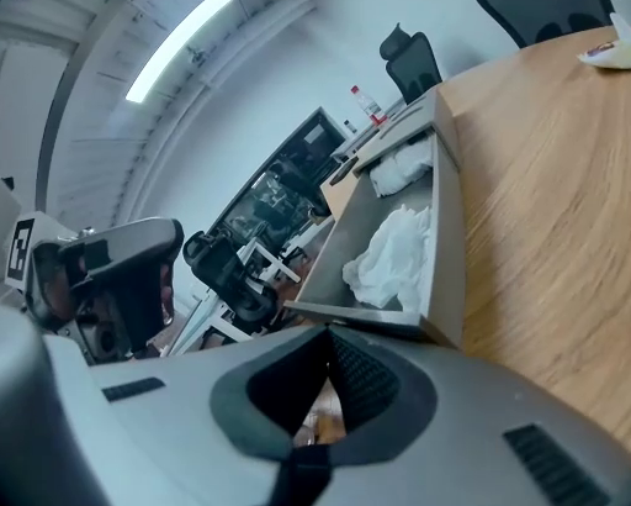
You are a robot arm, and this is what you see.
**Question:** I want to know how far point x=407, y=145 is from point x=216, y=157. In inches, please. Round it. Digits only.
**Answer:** 123

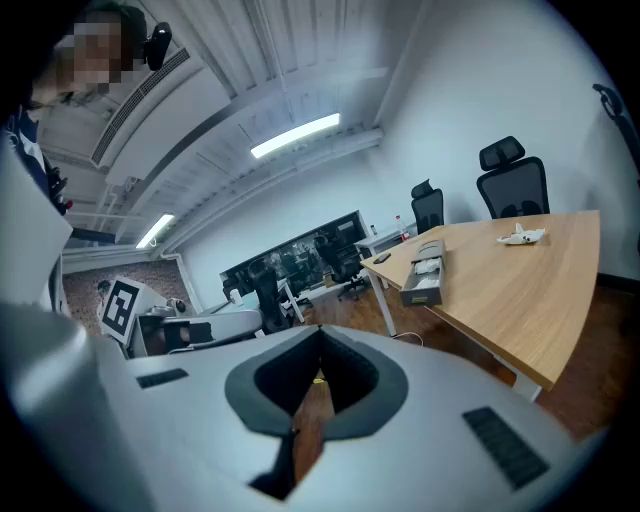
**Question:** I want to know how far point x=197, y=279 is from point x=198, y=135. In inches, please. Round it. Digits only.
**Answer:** 136

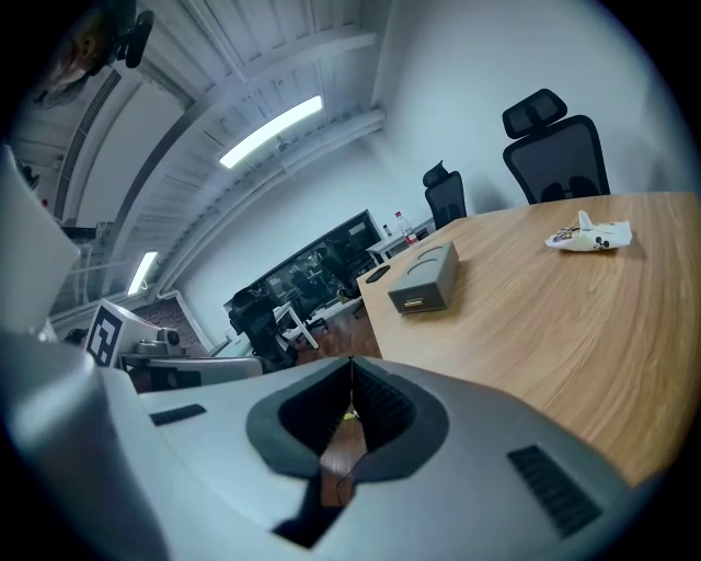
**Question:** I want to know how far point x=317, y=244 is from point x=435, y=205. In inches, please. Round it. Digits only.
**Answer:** 83

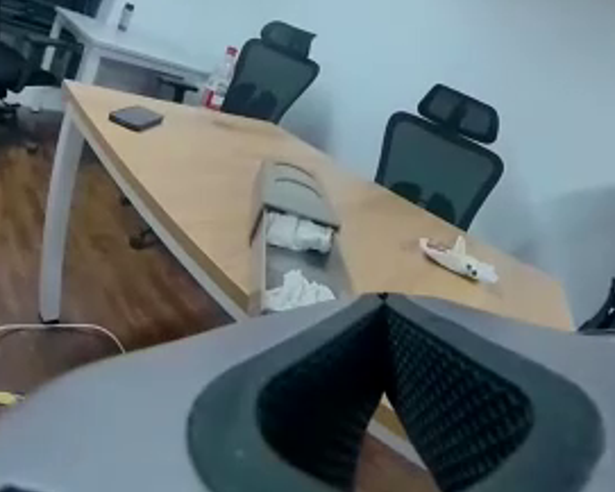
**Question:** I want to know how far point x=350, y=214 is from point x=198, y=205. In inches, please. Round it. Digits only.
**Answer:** 14

